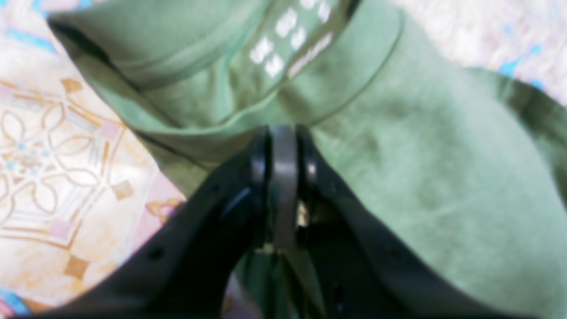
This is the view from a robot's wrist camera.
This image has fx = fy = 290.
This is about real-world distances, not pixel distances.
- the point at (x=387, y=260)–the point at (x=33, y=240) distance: 12cm
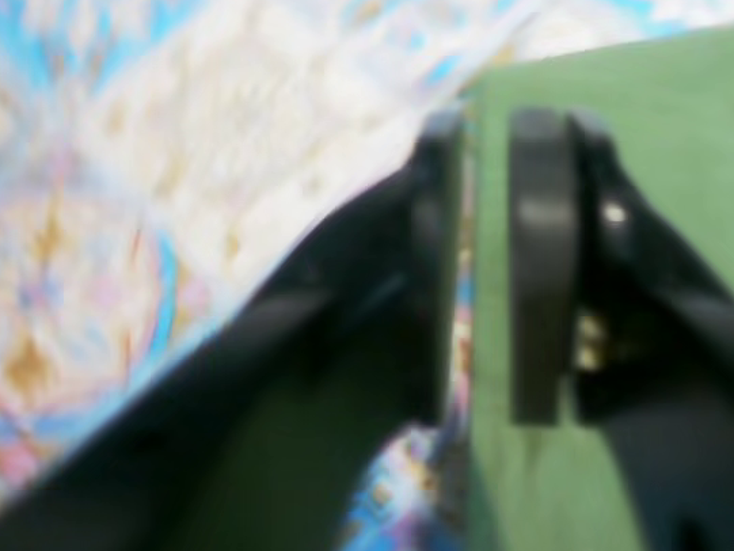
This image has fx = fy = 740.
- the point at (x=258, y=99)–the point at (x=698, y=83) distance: 17cm
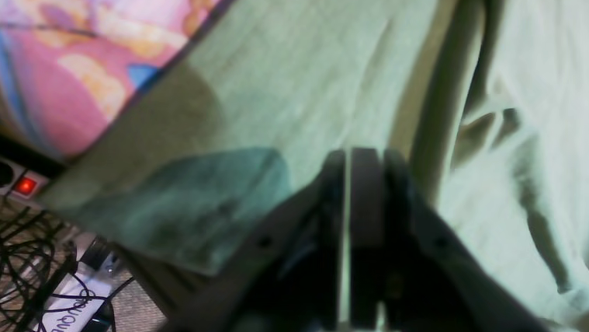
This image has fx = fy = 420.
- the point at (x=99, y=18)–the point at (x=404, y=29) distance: 11cm
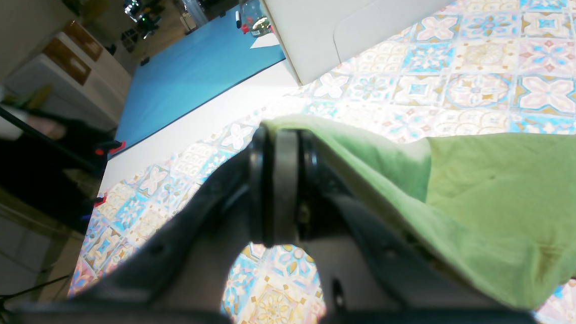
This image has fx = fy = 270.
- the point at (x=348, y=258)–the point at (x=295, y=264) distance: 36cm
